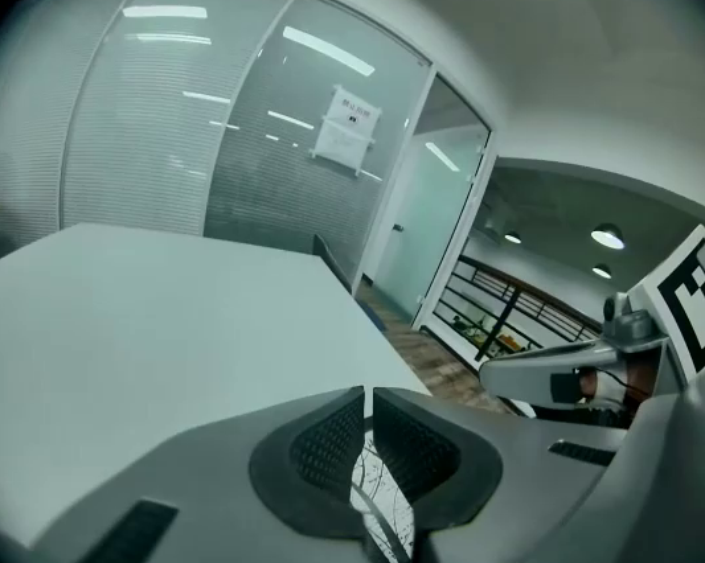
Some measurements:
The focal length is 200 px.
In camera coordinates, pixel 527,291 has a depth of 1.4 meters.
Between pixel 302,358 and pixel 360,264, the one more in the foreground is pixel 302,358.
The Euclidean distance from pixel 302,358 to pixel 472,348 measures 2.3 meters.
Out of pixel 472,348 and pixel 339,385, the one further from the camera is pixel 472,348.
